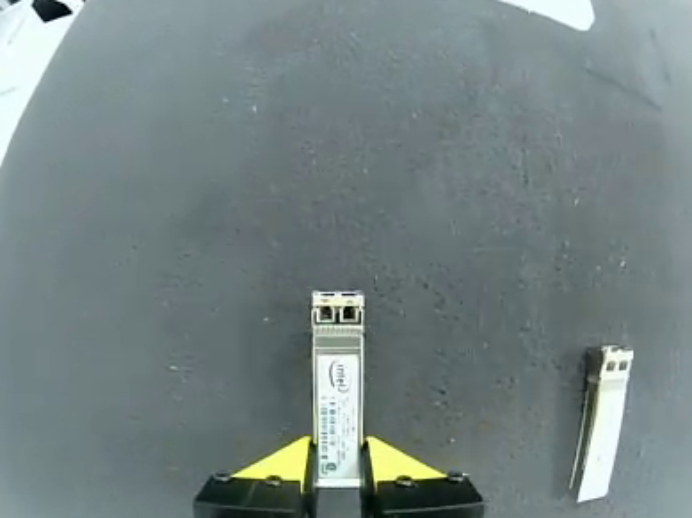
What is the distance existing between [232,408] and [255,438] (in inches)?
0.51

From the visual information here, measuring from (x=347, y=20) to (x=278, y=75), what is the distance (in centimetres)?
4.1

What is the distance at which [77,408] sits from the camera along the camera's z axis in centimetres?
11.6

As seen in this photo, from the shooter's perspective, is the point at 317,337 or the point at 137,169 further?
the point at 137,169

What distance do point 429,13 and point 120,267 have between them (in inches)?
6.61

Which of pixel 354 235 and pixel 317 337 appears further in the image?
pixel 354 235

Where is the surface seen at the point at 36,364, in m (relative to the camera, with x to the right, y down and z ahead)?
(-0.138, 0.042, 0.120)

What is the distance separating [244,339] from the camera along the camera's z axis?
0.388 ft

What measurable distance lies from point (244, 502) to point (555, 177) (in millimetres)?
145

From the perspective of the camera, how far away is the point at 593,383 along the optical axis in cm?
10.6

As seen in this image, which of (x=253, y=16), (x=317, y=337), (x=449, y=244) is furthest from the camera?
(x=253, y=16)

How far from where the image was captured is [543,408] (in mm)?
110

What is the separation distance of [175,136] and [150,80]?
0.039 meters

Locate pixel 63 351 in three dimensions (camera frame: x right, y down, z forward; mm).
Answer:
(-118, 35, 120)

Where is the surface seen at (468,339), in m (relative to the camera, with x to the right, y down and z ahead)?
(0.040, 0.025, 0.115)

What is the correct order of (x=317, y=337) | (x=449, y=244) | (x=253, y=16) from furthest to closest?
(x=253, y=16) > (x=449, y=244) > (x=317, y=337)

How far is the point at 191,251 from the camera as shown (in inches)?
4.90

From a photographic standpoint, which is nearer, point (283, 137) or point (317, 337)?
point (317, 337)

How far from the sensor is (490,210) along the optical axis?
123 mm

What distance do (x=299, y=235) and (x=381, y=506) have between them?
86 mm

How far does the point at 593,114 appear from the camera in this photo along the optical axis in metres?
0.129

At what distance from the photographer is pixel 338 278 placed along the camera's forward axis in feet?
0.396

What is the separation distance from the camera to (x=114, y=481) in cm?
11.0
